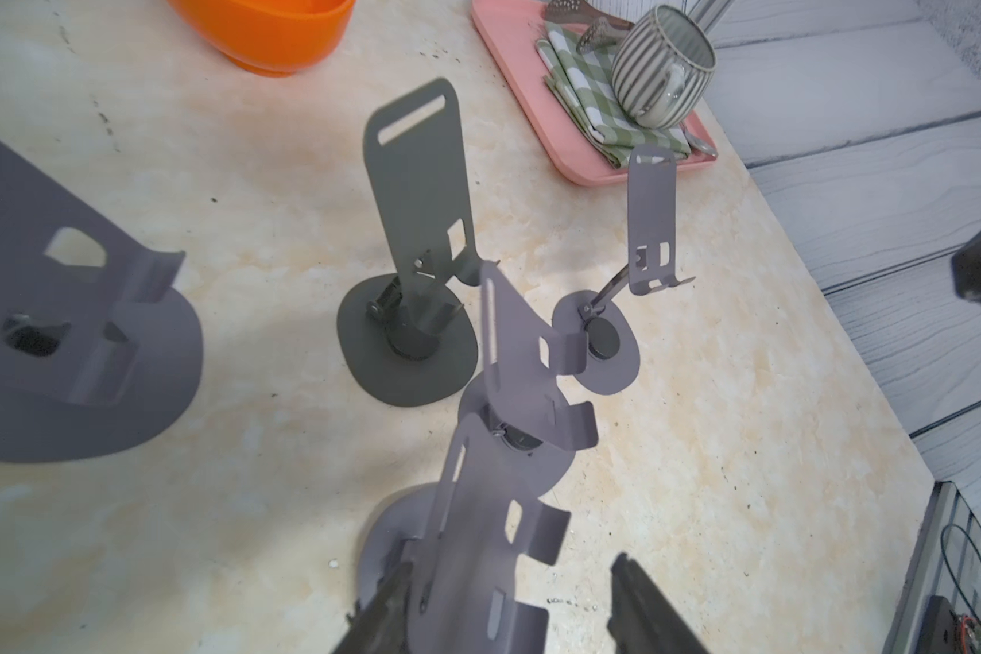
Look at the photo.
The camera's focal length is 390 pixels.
the striped mug at [663, 68] camera depth - 37 cm.
grip width for the striped mug at [663, 68] - 10 cm.
the pink tray at [506, 15] distance from viewpoint - 40 cm.
real distance the striped mug at [663, 68] to the pink tray at [506, 15] - 17 cm.
